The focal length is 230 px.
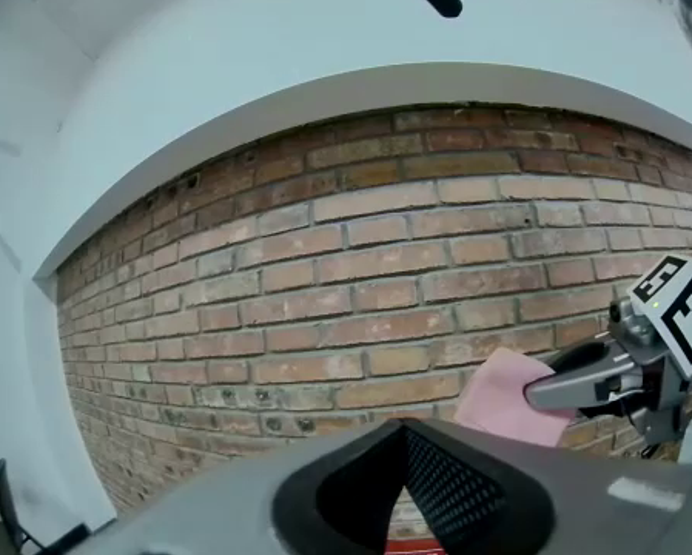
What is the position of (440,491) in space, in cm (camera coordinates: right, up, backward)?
(3.2, -8.0, -6.1)

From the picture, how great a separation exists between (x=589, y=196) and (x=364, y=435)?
60.5 centimetres

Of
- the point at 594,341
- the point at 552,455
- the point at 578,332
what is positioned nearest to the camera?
the point at 552,455

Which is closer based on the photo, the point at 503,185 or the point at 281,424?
the point at 503,185

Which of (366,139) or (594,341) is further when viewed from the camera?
(366,139)

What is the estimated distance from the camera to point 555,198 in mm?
343

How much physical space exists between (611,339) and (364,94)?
508 millimetres

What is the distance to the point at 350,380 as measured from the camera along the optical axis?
40.8 cm

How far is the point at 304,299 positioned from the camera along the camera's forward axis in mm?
445

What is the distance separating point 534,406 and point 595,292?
36.5cm

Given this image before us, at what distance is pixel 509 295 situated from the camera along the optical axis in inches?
13.81

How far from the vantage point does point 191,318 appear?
518 mm

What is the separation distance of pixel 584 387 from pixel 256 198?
0.609 m

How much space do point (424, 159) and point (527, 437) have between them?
1.556 feet

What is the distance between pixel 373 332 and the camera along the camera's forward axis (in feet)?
1.326

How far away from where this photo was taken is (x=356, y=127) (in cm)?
46.6

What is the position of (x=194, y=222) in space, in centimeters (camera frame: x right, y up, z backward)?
(-37.4, 14.0, -54.8)

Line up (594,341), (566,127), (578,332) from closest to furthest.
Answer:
1. (594,341)
2. (578,332)
3. (566,127)

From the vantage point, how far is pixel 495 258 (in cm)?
36.4

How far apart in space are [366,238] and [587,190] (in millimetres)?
491

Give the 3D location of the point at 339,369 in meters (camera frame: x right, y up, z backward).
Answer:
(-0.015, -0.169, -0.412)

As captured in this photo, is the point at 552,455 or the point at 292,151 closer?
the point at 552,455

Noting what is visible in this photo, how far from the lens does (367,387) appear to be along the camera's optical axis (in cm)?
39.4
